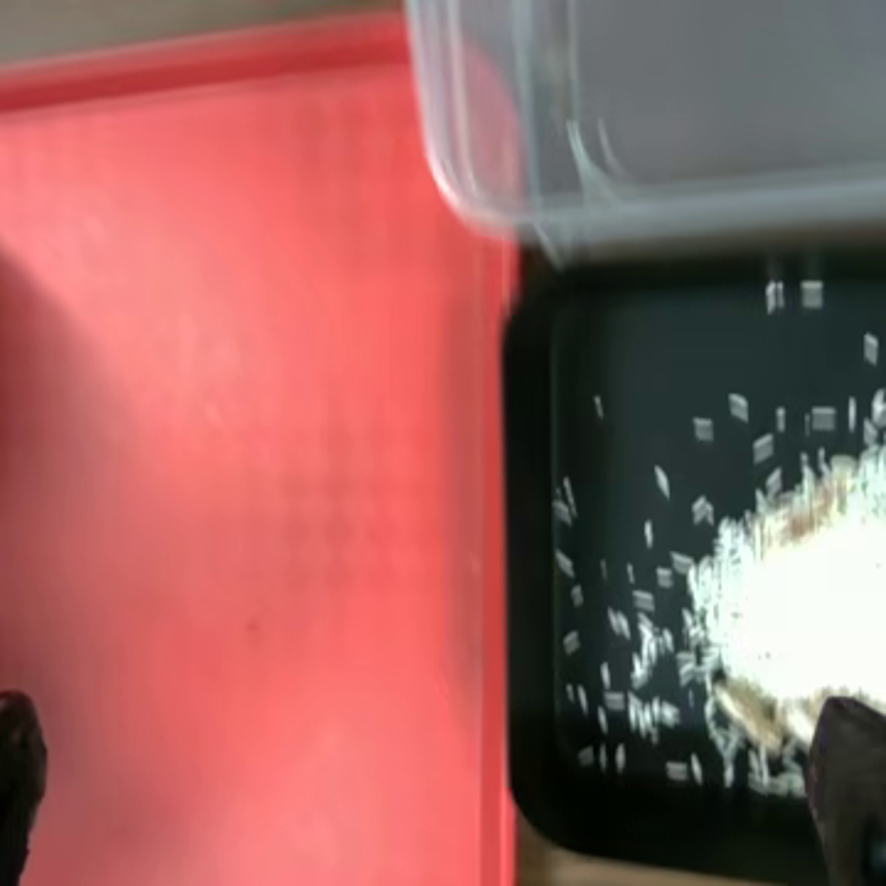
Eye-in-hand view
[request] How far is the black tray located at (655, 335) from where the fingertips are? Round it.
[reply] 0.20 m.
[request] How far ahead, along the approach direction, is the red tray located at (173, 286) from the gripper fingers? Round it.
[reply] 0.24 m.
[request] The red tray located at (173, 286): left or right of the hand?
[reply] Left.
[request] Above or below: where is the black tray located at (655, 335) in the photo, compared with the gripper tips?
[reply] Above.
